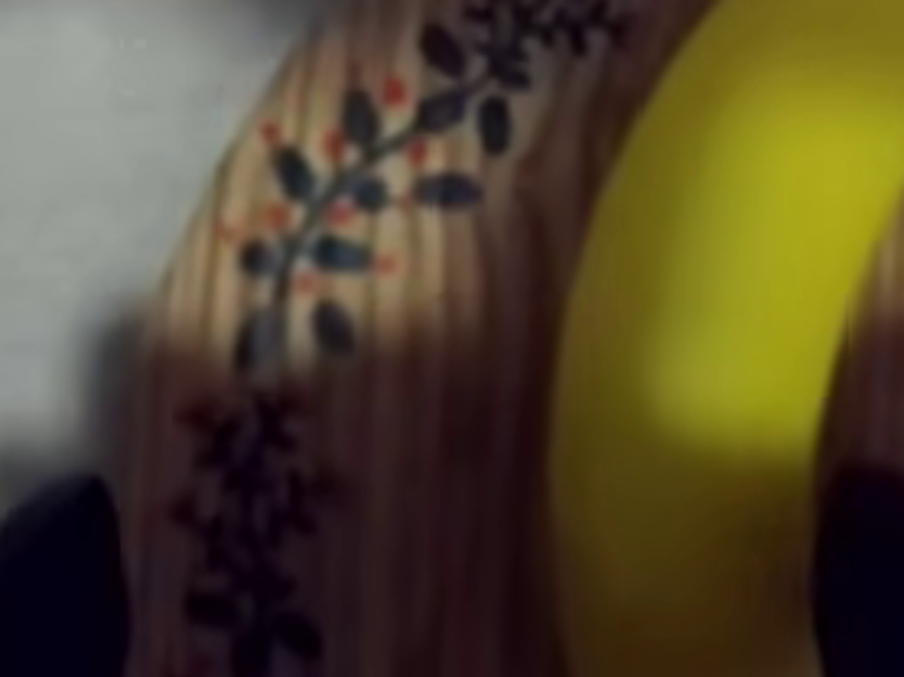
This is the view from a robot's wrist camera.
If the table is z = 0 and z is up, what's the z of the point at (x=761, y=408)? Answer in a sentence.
Relative to the table, the height of the point at (x=761, y=408) is 1.4 inches.
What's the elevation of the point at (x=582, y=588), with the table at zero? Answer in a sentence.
Measured up from the table, the point at (x=582, y=588) is at 1.2 inches.
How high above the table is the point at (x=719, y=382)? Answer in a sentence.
Relative to the table, the height of the point at (x=719, y=382) is 1.4 inches.
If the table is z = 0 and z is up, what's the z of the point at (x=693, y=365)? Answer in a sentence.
Measured up from the table, the point at (x=693, y=365) is at 1.4 inches.
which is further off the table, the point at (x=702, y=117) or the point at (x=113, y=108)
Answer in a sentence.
The one that's higher is the point at (x=702, y=117).
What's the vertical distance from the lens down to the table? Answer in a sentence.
The camera is 6.5 inches above the table.
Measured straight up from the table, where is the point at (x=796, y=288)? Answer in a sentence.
Measured up from the table, the point at (x=796, y=288) is at 1.4 inches.
